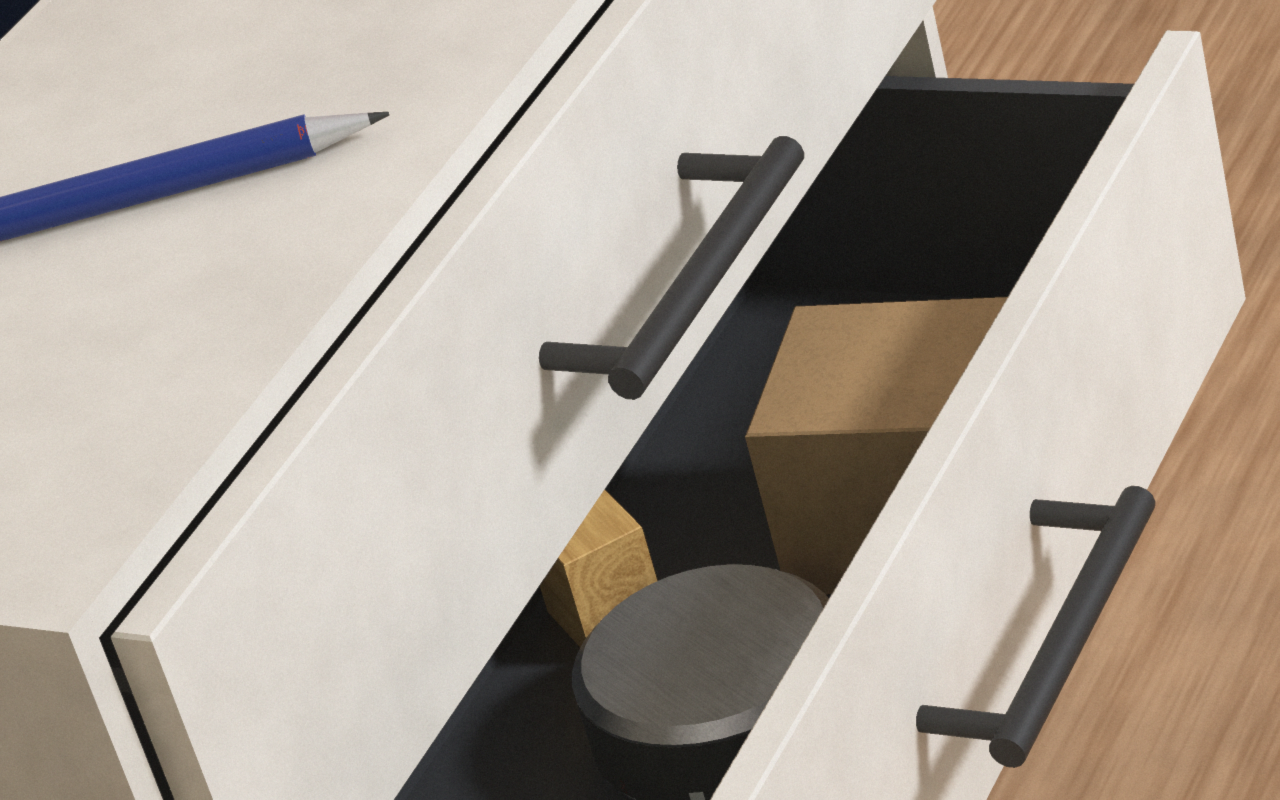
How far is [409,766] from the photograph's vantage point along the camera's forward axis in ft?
3.348

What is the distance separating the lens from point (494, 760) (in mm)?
1213

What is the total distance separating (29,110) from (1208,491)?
534 mm

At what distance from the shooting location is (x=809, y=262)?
4.546 ft

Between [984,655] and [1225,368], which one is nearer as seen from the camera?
[984,655]

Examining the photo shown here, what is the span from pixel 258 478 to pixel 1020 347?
0.932 feet

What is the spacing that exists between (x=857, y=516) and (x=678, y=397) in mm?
152

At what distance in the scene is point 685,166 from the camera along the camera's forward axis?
113.4 cm

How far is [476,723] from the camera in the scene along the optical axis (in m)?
1.230

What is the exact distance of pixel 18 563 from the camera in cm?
92.9

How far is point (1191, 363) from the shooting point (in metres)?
1.281

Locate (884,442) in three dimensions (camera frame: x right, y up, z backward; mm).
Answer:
(76, -13, -1198)

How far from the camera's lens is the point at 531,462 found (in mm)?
1069

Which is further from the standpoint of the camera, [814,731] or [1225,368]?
[1225,368]

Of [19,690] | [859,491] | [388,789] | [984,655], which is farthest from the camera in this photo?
[859,491]

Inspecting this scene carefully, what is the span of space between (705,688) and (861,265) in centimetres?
26.1

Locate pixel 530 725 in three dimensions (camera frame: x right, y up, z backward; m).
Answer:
(-0.035, -0.104, -1.223)
